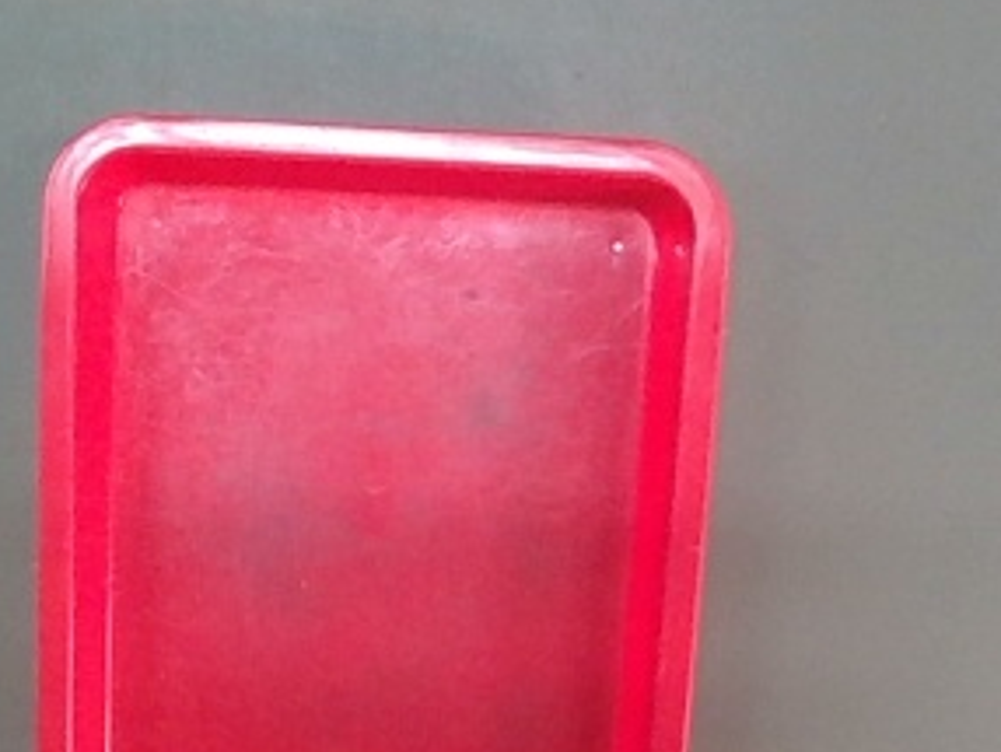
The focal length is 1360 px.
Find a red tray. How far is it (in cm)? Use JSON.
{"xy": [379, 386], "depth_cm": 55.7}
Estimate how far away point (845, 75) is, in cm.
53.8
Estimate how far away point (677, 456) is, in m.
0.54
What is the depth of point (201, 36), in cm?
53.8
